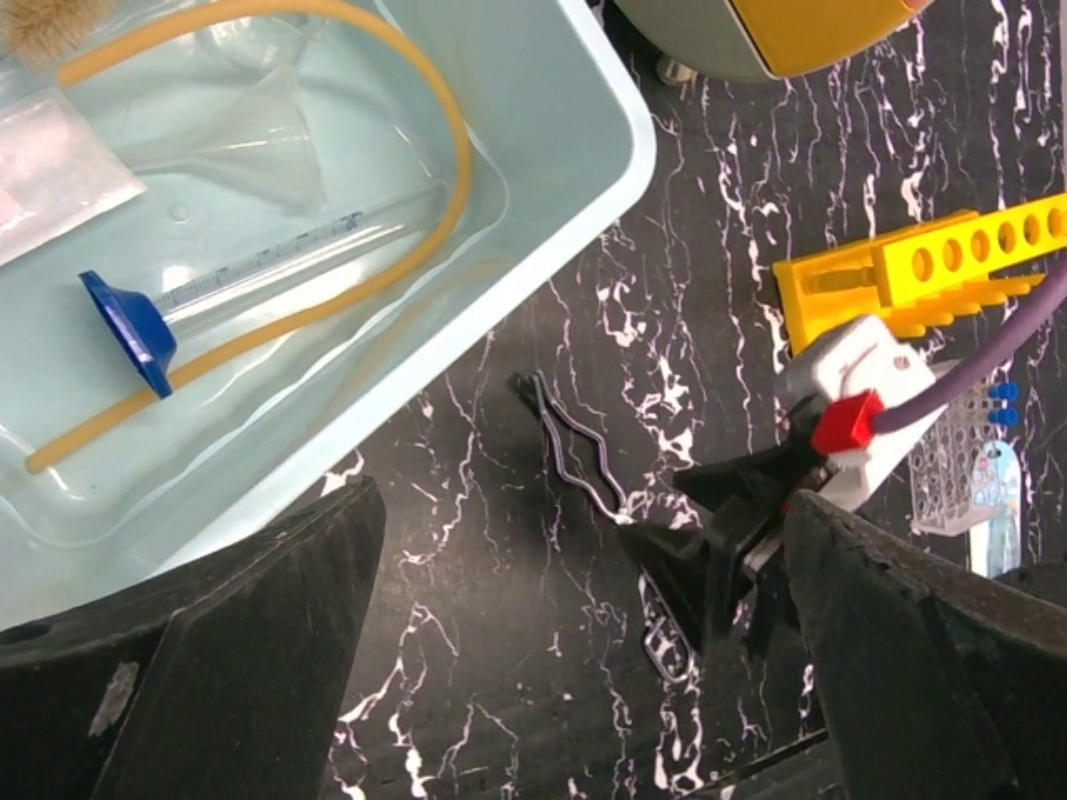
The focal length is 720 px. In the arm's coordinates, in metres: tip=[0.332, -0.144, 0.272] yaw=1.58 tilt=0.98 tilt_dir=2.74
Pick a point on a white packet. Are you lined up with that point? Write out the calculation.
White packet: at (5, 182)
Going straight down, the gripper lands at: (326, 435)
Offset right in the image ≈ -0.127 m
Offset up in the image ≈ 0.104 m
Image right, in the arm's axes = (cos(yaw), sin(yaw)) = (cos(1.58), sin(1.58)) = (-0.009, 1.000)
Image up, in the arm's axes = (-sin(yaw), cos(yaw)) = (-1.000, -0.009)
Move = offset right × image right + offset up × image up = -0.127 × (-0.009, 1.000) + 0.104 × (-1.000, -0.009) = (-0.103, -0.128) m
Goal = tip + move = (0.332, -0.144) + (-0.103, -0.128) = (0.229, -0.272) m
Length of the move = √((-0.103)² + (-0.128)²) = 0.164 m
Lined up (within 0.02 m)? 0.164 ≥ 0.02, so no
